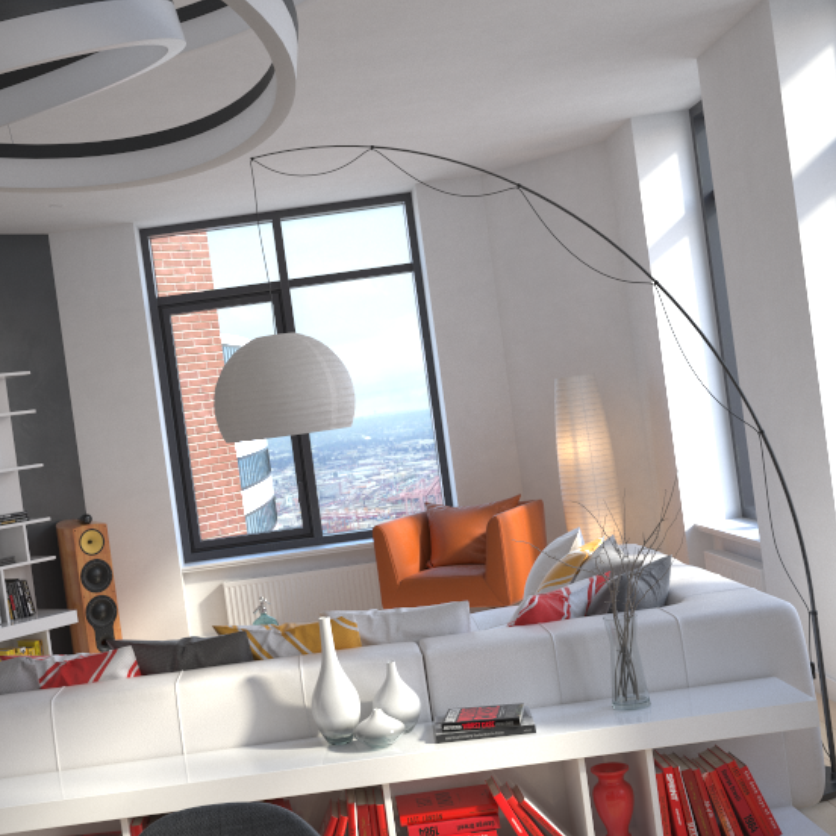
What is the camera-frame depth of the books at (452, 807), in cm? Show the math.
Edges: (397, 812), (493, 799)
Real size parallel to the image plane ≈ 30.5 cm
Size in the image = √((493 - 397)² + (812 - 799)²) = 97 px
Focal length ≈ 1340 px
Depth = focal length · real size / size in the image = 1340 · 30.5 / 97 = 421.3 cm
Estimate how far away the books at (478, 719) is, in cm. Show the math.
Edges: (434, 723), (530, 714)
Real size parallel to the image plane ≈ 29.5 cm
Size in the image = √((530 - 434)² + (723 - 714)²) = 96 px
Depth = focal length · real size / size in the image = 1340 · 29.5 / 96 = 411.8 cm
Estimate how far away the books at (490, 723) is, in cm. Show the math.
Edges: (433, 726), (532, 716)
Real size parallel to the image plane ≈ 30.7 cm
Size in the image = √((532 - 433)² + (726 - 716)²) = 100 px
Depth = focal length · real size / size in the image = 1340 · 30.7 / 100 = 411.4 cm
